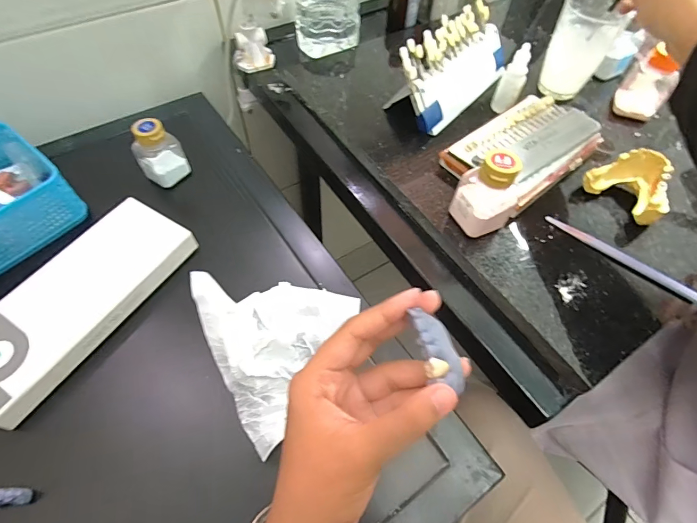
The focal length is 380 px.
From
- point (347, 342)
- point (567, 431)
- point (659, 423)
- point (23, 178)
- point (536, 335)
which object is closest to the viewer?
point (347, 342)

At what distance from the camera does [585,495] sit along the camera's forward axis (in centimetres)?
81.4

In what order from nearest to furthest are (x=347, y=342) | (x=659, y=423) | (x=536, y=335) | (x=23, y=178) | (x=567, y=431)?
(x=347, y=342) < (x=536, y=335) < (x=23, y=178) < (x=659, y=423) < (x=567, y=431)

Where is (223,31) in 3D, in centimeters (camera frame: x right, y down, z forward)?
(-17.1, -31.3, 52.4)

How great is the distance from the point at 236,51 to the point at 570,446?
2.373 feet

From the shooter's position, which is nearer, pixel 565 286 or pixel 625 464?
pixel 565 286

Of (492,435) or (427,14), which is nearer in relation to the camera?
(492,435)

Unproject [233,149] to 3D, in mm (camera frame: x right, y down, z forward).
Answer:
(-146, -142, 491)

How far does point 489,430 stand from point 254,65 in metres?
0.520

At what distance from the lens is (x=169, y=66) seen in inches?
21.40

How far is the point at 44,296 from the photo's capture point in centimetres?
35.0

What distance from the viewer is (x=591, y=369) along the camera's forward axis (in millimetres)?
287

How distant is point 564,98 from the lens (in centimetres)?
46.9

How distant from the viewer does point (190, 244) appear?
40.2 cm

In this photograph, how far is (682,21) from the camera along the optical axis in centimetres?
29.0

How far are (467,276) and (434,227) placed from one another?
5.4 centimetres

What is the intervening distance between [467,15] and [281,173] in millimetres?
451

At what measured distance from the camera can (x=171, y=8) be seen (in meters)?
0.490

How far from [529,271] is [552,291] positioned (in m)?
0.024

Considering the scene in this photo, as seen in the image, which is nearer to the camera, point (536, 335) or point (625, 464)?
point (536, 335)

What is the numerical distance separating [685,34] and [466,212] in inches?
7.94

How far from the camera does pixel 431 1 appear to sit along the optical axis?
57.1cm

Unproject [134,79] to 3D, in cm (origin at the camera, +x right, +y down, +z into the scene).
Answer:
(-30.5, -26.0, 54.8)
